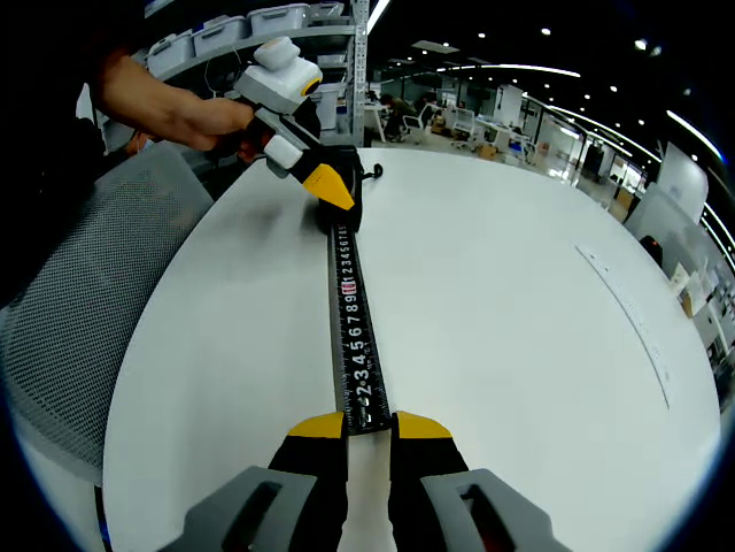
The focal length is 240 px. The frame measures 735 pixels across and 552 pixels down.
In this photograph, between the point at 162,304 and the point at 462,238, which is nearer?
the point at 162,304

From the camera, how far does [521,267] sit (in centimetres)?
23.2

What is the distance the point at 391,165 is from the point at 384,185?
0.406ft

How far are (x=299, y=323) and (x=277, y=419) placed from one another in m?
0.07

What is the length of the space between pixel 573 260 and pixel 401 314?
0.29 meters

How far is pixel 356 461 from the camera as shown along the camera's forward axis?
0.11 metres

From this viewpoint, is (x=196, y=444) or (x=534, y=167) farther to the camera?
(x=534, y=167)

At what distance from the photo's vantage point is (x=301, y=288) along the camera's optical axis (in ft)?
0.63

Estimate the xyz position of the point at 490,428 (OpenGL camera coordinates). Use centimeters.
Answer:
(7.4, -8.4, -12.0)

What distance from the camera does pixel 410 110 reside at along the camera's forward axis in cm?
298.3

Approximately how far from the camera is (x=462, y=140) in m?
3.52

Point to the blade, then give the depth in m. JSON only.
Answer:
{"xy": [354, 346], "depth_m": 0.142}

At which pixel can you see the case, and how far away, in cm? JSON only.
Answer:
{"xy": [354, 215], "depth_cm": 23.6}

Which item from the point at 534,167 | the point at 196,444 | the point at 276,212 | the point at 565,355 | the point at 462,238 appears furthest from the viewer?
the point at 534,167

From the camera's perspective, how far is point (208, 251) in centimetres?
22.6

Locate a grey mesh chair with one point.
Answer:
(80, 289)

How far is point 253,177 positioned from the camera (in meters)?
0.39

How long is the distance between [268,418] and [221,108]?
0.827 feet

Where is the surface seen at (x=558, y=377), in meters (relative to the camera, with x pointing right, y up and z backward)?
(0.148, -0.067, -0.142)

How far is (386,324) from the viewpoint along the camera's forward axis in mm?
172
